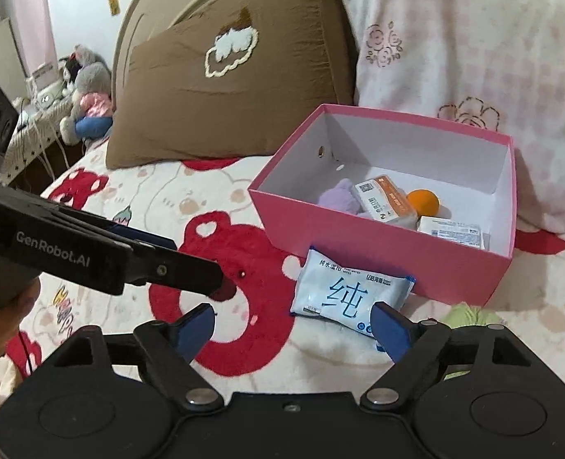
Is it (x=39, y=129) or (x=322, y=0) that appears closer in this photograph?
(x=322, y=0)

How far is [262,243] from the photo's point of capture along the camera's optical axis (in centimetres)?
42.6

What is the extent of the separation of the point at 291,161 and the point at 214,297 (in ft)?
0.679

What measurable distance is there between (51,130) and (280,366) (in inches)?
54.19

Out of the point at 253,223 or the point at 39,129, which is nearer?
the point at 253,223

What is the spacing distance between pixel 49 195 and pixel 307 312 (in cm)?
81.1

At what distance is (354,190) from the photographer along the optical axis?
410 millimetres

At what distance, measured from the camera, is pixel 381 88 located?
0.409m

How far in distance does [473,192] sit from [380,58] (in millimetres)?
244

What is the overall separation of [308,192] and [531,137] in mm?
343

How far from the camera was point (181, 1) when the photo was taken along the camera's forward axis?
581mm

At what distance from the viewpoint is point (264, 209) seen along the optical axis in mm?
355

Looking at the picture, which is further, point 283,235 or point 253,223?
point 253,223

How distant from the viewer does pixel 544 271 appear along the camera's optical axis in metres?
0.279

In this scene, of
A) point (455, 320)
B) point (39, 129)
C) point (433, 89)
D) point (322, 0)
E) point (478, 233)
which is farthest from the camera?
point (39, 129)

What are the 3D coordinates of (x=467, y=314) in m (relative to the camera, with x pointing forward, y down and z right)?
(0.228, 0.075, 0.164)

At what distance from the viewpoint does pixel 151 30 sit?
69.5 cm

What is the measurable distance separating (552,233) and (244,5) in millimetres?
629

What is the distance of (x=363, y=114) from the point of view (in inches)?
16.15

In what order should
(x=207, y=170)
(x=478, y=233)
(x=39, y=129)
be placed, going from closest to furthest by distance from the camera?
(x=478, y=233) → (x=207, y=170) → (x=39, y=129)

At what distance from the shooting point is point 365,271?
0.314 meters

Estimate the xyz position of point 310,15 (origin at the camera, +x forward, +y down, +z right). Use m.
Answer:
(0.402, -0.342, 0.042)

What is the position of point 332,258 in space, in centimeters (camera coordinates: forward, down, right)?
(35.9, 3.5, 5.9)
